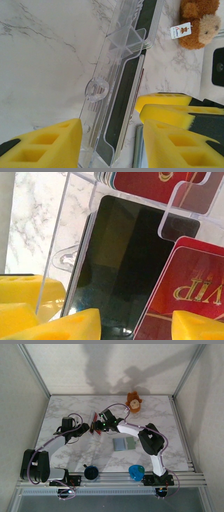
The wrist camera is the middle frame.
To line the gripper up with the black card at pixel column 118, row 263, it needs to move 0.008 metres left.
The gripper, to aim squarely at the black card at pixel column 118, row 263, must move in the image up.
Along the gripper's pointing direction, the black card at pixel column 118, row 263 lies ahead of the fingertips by 0.015 metres.
